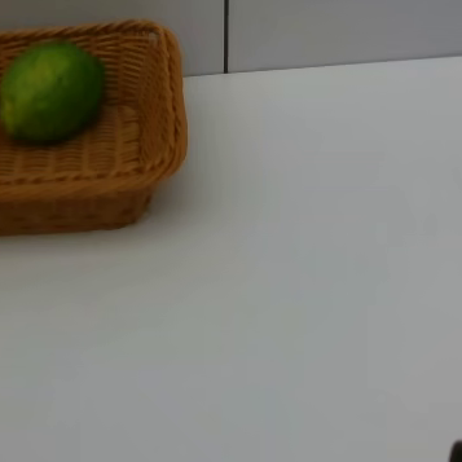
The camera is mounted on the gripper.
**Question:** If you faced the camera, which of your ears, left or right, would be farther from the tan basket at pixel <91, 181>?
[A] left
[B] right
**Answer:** [A] left

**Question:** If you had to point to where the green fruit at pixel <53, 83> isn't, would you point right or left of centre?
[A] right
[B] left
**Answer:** [A] right

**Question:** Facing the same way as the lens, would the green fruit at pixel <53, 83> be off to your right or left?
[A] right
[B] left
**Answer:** [B] left

